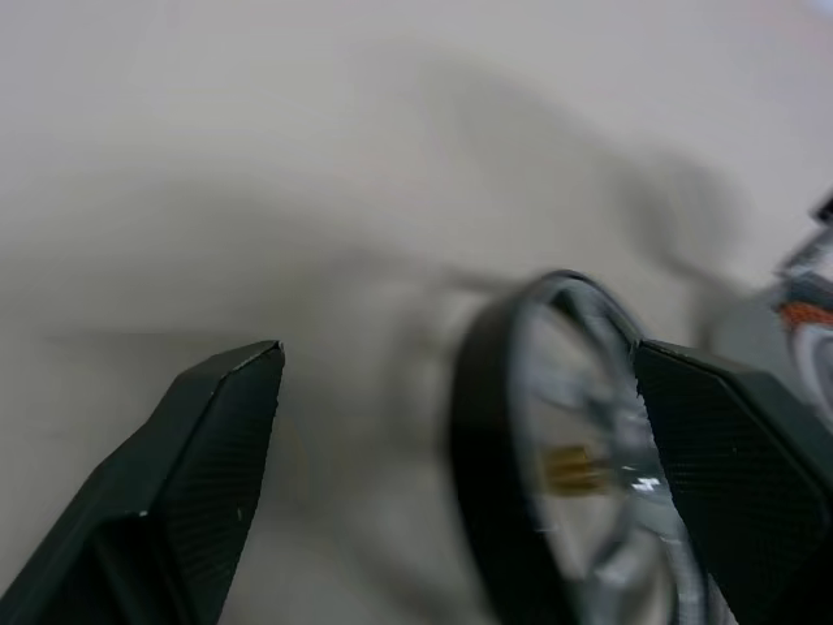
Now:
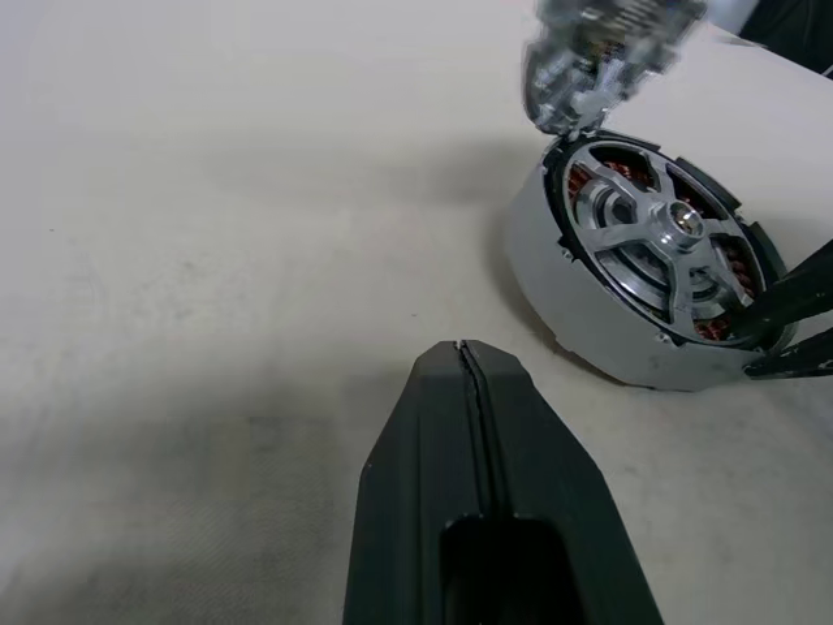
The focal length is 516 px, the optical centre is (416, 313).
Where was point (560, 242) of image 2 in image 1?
moved
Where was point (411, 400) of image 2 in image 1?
on the gripper
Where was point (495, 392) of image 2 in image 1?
on the gripper
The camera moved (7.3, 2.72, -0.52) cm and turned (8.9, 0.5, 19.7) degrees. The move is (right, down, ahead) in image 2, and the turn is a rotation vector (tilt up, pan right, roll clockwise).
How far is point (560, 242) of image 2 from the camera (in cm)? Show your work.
Same point in image 1: it moved, so can't triangulate
Estimated depth: about 14.3 cm
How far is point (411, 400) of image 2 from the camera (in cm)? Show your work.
Same point in image 1: it moves with the camera, so can't triangulate
Estimated depth: about 7.6 cm
